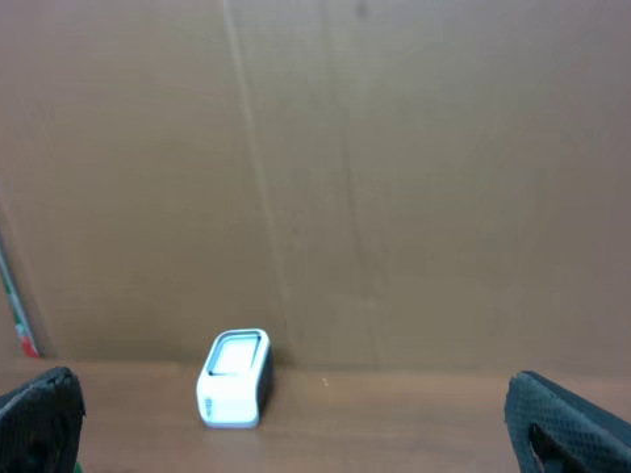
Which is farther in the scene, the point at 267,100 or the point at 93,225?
the point at 93,225

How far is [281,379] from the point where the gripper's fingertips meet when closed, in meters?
0.632

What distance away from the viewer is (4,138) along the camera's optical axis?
0.835 meters

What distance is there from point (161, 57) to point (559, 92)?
560mm

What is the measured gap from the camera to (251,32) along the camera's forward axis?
0.594m

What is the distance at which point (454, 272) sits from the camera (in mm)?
597

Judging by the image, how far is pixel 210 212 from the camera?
0.706 metres

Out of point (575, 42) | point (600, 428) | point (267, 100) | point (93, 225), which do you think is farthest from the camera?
point (93, 225)

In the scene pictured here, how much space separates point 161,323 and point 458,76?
2.197 ft

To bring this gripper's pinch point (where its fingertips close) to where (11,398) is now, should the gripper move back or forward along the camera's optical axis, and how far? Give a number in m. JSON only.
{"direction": "back", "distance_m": 0.022}

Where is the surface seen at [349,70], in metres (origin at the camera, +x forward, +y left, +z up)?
(0.566, -0.044, 0.221)

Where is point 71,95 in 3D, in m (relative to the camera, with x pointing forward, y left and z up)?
(0.741, 0.434, 0.251)

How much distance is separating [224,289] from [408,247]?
32.9cm

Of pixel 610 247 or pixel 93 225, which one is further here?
pixel 93 225

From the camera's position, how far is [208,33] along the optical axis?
618 millimetres

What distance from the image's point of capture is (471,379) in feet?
1.978

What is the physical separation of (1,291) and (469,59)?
3.643ft

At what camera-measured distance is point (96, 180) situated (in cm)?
77.8

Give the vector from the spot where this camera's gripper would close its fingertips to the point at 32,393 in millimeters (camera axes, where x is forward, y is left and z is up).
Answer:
(-19, 49, 6)

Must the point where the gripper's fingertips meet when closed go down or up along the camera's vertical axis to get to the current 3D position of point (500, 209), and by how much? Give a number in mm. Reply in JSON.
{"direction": "up", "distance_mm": 69}

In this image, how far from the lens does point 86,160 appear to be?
774 mm

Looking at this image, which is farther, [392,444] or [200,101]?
[200,101]

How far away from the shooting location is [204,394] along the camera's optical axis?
1.952 ft

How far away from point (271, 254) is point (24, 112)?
0.566 meters

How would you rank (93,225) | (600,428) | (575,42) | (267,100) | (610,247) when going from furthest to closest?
(93,225), (267,100), (610,247), (575,42), (600,428)

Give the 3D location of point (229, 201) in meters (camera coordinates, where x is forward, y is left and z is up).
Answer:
(0.688, 0.140, 0.056)

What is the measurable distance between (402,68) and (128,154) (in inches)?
19.02
